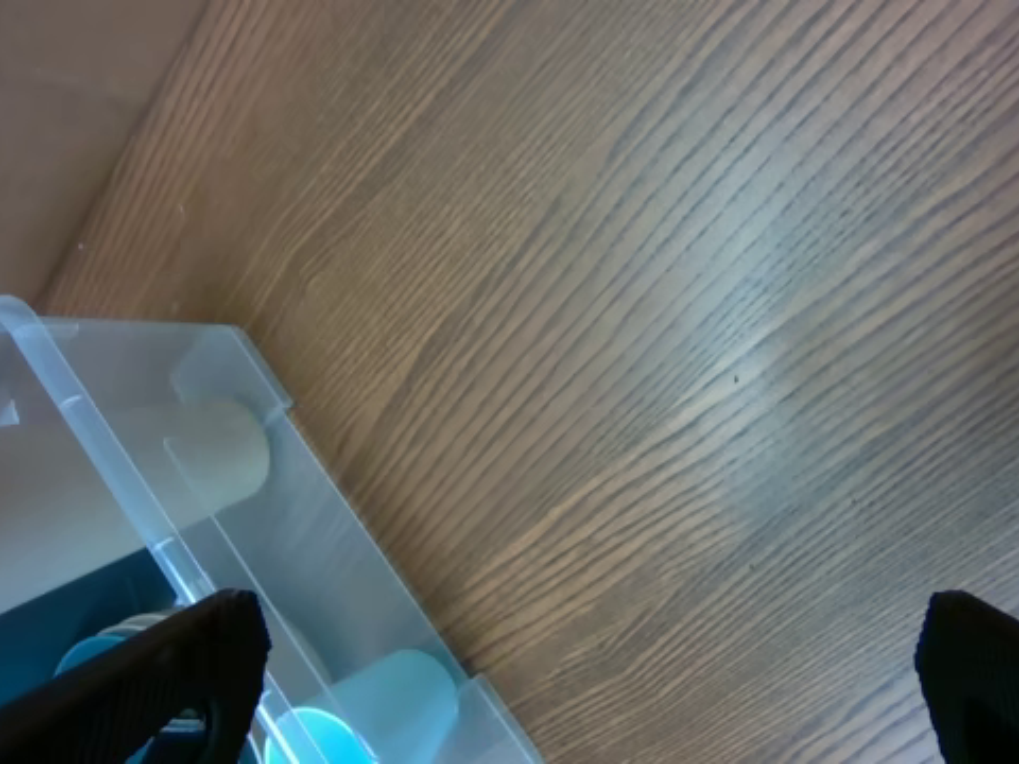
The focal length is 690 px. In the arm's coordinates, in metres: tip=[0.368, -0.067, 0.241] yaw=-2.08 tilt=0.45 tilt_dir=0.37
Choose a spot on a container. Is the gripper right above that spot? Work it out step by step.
Container: at (52, 374)
Where the gripper would land: (768, 381)
Error right in the picture ≈ -0.305 m
Error up in the picture ≈ 0.004 m
Picture right, in the arm's axes = (cos(yaw), sin(yaw)) = (cos(-2.08), sin(-2.08)) = (-0.487, -0.873)
Picture up, in the arm's axes = (-sin(yaw), cos(yaw)) = (0.873, -0.487)
Move = error right · picture right + error up · picture up = -0.305 · (-0.487, -0.873) + 0.004 · (0.873, -0.487) = (0.152, 0.264) m
Goal = tip + move = (0.368, -0.067) + (0.152, 0.264) = (0.520, 0.197) m
Distance to move = √(0.152² + 0.264²) = 0.305 m
Lined up (within 0.02 m)? 0.305 ≥ 0.02, so no
